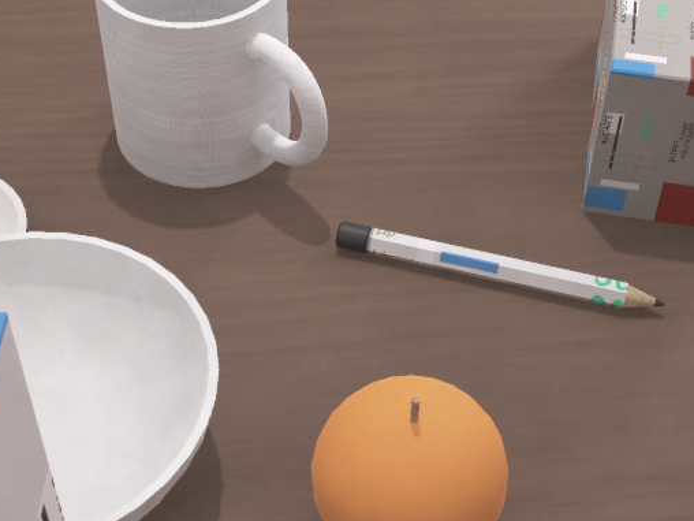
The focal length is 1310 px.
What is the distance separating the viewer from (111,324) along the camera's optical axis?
466 millimetres

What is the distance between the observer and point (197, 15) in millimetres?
561

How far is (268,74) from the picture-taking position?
1.686 feet

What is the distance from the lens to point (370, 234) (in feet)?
1.66

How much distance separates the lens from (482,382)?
471mm

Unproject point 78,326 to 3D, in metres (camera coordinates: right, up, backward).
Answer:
(-0.095, -0.023, -0.469)

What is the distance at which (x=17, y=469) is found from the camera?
0.24 m

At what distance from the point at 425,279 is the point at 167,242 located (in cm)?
10.2

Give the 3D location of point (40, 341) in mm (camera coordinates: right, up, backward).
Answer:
(-109, -29, -470)

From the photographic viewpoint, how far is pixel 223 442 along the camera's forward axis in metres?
0.45

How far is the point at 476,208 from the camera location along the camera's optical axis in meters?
0.53
